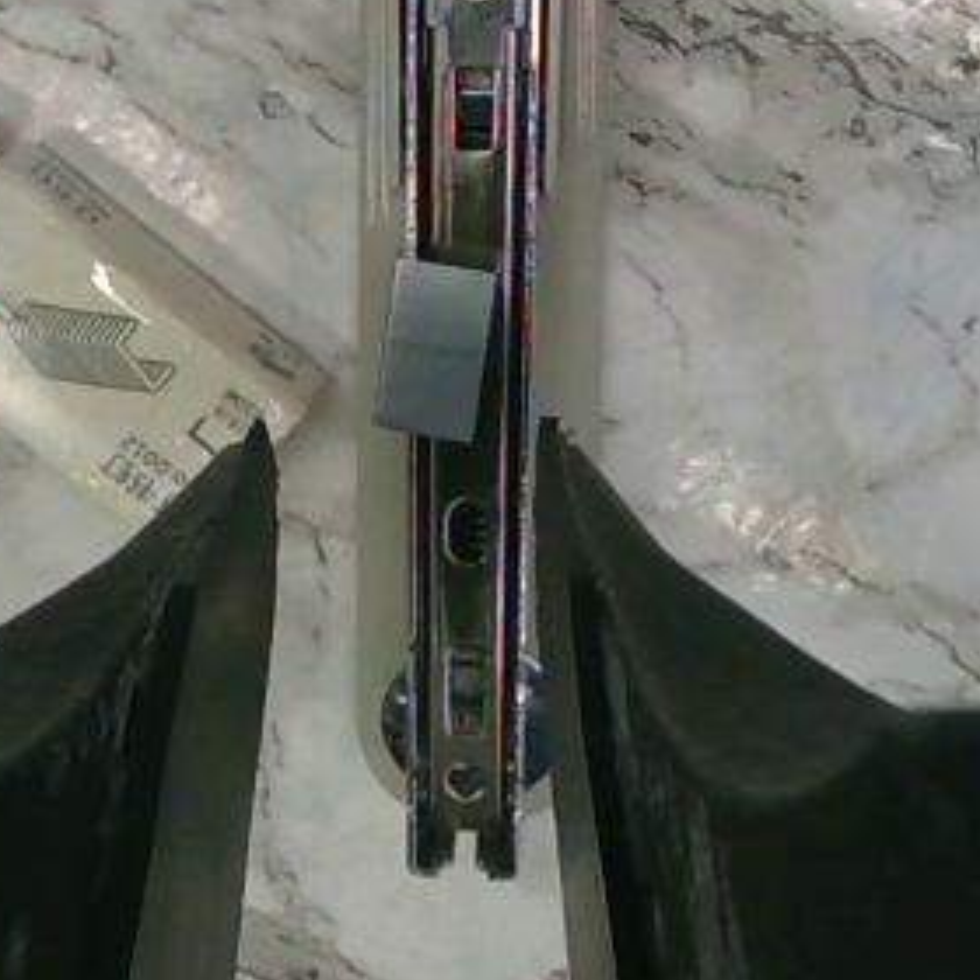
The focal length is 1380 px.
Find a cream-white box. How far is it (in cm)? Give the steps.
Pixel: (50, 306)
Endpoints: (23, 439), (177, 253)
Size in the image = √((177 − 23)² + (439 − 253)²) = 241 px
Physical size ≈ 3.4 cm
Depth = focal length × physical size / size in the image = 1380 × 3.4 / 241 = 19.5 cm
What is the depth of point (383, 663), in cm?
21.2
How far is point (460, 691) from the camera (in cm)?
18.5
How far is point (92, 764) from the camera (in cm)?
7.8
